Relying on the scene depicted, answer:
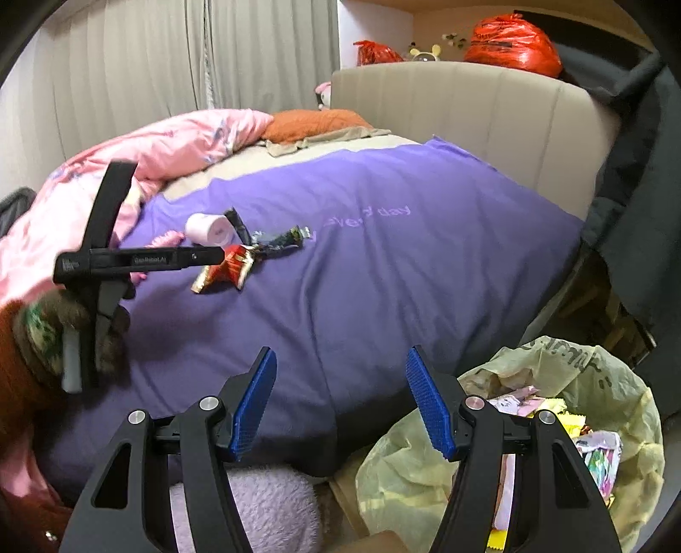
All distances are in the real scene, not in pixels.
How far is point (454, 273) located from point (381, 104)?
1.014 metres

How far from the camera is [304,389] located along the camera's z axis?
0.196 meters

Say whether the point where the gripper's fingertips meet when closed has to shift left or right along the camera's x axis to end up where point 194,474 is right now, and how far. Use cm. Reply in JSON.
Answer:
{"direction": "left", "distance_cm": 3.8}

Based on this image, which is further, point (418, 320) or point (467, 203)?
point (467, 203)

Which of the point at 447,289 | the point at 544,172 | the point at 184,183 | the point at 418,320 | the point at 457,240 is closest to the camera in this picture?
the point at 418,320

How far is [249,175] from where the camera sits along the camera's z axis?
58.9cm

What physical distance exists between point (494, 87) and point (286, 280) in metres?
0.765

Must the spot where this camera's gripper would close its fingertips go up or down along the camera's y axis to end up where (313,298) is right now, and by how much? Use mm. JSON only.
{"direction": "up", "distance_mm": 23}

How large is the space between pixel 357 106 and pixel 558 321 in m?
1.345

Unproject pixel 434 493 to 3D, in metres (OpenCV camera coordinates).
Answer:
(0.052, 0.117, 0.106)

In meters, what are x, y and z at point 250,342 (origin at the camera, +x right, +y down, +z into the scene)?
(-0.083, 0.052, 0.226)

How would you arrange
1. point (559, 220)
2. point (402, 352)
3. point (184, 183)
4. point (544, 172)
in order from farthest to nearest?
point (184, 183), point (544, 172), point (559, 220), point (402, 352)

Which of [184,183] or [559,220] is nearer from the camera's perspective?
[559,220]

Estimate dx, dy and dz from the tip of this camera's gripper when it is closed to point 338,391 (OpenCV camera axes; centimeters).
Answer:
(-0.4, 4.8, 6.8)

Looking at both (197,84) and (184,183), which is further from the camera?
(197,84)

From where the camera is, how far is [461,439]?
0.061m

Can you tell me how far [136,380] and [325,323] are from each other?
0.201 meters

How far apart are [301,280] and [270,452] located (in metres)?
0.175

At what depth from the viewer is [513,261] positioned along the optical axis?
286mm

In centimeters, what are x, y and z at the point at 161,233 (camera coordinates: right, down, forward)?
(-33.8, -9.7, 40.2)

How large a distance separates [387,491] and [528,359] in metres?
0.154

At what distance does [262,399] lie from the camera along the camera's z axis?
9.3 centimetres

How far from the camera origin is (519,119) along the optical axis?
46.9 cm

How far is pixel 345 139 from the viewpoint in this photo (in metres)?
0.829

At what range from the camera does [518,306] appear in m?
0.263

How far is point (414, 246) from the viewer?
0.324 m

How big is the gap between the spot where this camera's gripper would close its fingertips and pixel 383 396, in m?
0.098
